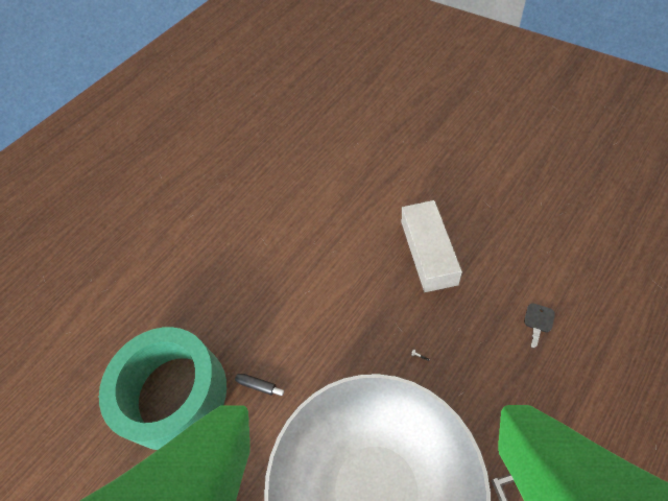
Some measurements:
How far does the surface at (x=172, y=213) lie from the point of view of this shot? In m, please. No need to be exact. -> Around 0.61 m
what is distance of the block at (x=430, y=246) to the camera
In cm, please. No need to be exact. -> Around 50 cm
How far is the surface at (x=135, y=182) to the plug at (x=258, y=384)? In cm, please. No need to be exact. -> Around 35 cm
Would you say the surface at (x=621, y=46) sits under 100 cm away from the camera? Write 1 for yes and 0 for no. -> 0
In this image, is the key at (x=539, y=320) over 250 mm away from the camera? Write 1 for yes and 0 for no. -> 1
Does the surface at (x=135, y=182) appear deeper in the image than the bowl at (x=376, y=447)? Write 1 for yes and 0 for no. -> 1
